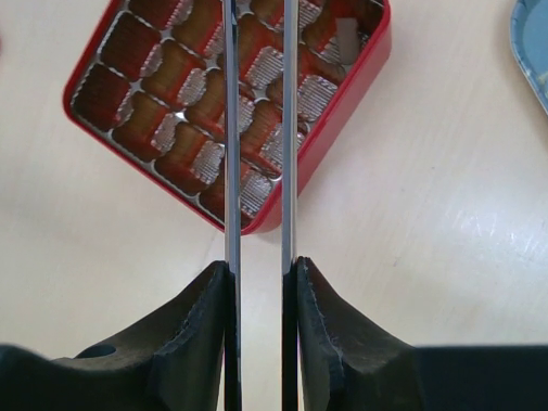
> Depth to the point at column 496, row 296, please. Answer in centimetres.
Roughly 28.7 cm from the viewpoint.
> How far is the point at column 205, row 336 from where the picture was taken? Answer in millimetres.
Around 93 mm.
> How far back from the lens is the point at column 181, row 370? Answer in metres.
I'd say 0.071 m.
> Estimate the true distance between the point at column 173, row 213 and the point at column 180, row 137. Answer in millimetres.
roughly 76 mm
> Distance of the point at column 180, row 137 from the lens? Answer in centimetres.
The depth is 31.0 cm.
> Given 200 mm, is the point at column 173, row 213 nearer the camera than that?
no
